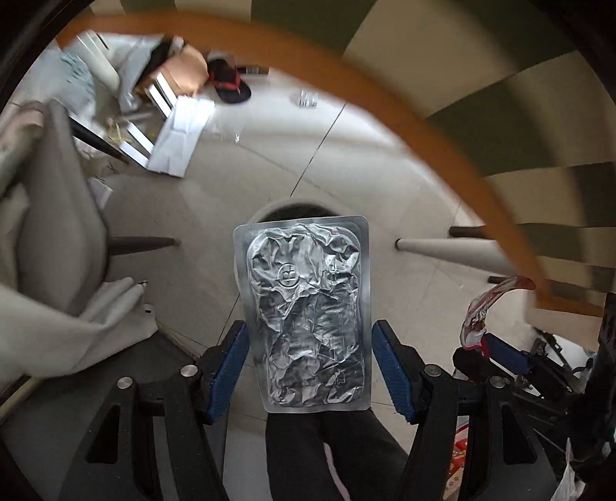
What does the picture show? A gripper holds a crinkled silver pack above a tiled floor, beside a checked table and a chair draped with cloth.
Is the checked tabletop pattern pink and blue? No, it's dark green and beige.
the depth at the spot at pixel (323, 210)? Give it in cm. Round it. Number only. 42
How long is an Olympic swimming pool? 50 metres
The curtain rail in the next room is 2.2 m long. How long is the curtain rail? The curtain rail is 2.2 m long.
How far does the spot at pixel (229, 296) sit from the pale tile floor at (270, 147)? Give it in cm. Round it. Number only. 44
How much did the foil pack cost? I can't tell its price from the photo.
How far off is the silver foil pack at (304, 312) from whoever took this picture? Give it in cm. Round it. Number only. 11
If I'm looking through this camera, how far away is the pale tile floor at (270, 147)? Give it in cm. Round it. Number only. 61
